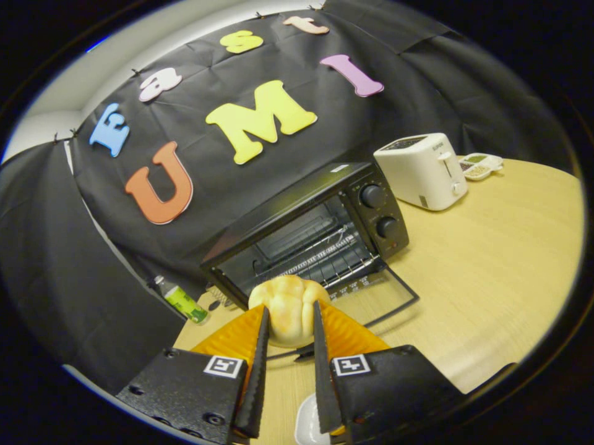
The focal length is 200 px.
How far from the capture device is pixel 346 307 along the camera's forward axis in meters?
0.292

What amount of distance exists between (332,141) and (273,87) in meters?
0.361

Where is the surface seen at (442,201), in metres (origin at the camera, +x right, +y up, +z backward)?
(0.300, 0.052, -0.337)

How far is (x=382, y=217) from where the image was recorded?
289 mm

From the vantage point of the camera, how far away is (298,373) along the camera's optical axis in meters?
0.207

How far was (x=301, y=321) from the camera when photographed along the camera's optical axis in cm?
12.1

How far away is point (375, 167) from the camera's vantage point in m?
0.263

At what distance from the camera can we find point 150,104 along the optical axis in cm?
59.0

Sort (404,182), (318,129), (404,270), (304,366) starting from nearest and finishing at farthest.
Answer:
(304,366) < (404,270) < (404,182) < (318,129)

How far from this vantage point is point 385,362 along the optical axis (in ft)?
0.178

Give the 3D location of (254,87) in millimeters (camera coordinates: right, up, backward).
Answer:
(-163, 627, -624)

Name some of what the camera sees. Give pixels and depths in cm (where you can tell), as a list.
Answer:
- black toaster oven [316, 235]
- white pop-up toaster [424, 170]: 32.4 cm
- green-labelled bottle [180, 300]: 44.0 cm

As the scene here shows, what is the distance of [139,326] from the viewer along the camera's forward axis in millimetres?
520

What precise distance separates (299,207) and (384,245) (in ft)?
0.522

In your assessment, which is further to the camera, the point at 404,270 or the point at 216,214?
the point at 216,214

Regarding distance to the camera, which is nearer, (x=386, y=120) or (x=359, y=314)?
(x=359, y=314)

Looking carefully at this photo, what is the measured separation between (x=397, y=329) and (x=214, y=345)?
230 millimetres

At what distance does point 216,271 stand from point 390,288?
0.267 meters
